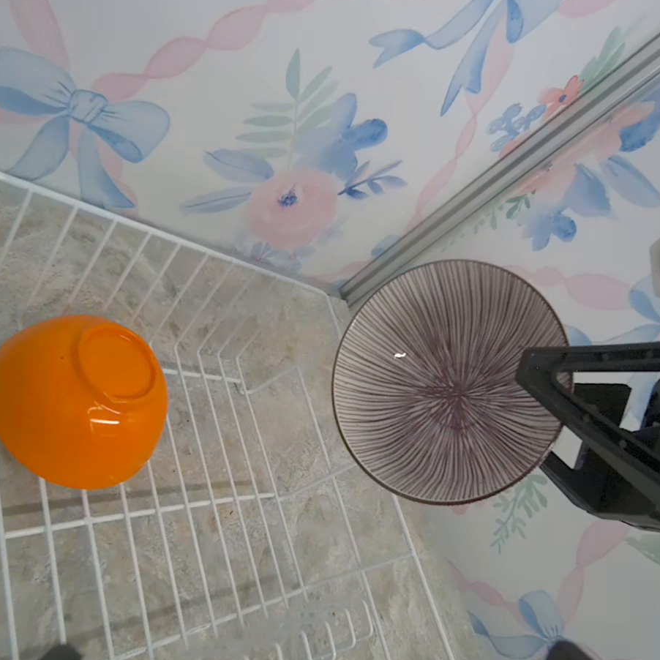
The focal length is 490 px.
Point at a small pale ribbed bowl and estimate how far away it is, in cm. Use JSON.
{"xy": [448, 380], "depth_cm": 27.1}
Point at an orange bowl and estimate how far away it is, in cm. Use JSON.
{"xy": [78, 399], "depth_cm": 29.2}
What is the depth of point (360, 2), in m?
0.425
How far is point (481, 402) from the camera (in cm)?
25.8
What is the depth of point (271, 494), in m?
0.480
